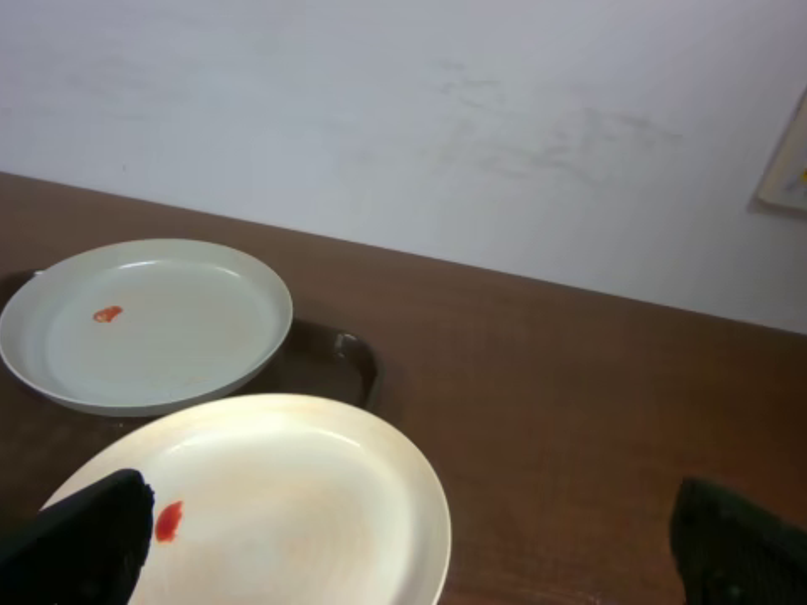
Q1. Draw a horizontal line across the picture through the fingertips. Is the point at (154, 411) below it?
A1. no

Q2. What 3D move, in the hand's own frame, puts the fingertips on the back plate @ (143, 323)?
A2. 7.8 inches to the left, 4.4 inches down and 11.2 inches forward

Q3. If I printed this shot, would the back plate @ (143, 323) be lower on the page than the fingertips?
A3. no

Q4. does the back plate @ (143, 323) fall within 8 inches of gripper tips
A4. no

